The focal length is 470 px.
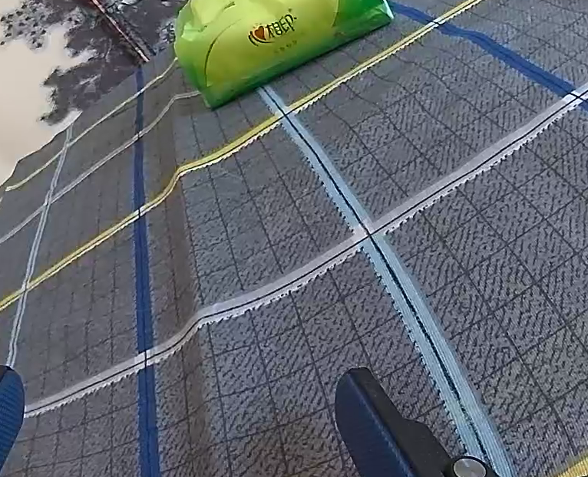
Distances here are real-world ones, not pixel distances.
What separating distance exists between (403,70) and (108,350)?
198 mm

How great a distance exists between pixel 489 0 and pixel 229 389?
0.796ft

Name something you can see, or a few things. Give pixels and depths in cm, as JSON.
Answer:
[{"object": "green bag", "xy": [275, 9], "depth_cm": 25.9}]

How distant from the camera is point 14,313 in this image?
268 millimetres

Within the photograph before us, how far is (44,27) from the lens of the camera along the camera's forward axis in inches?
21.25

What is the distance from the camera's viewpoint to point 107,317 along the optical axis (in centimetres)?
21.5

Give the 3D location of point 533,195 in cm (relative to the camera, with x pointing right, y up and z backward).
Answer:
(8.2, 1.4, -14.5)

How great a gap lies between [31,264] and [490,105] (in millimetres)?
310

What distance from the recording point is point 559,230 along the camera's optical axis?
0.132 m

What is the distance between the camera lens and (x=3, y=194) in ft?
1.536

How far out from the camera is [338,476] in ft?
0.382

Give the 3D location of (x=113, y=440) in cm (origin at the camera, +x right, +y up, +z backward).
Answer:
(-6.7, -7.9, -16.1)

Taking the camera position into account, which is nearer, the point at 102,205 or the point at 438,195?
the point at 438,195

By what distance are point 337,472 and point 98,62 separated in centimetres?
63.9

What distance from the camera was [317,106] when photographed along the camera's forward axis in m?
0.243

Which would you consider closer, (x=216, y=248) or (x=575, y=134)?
(x=575, y=134)

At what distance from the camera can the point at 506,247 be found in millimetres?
139
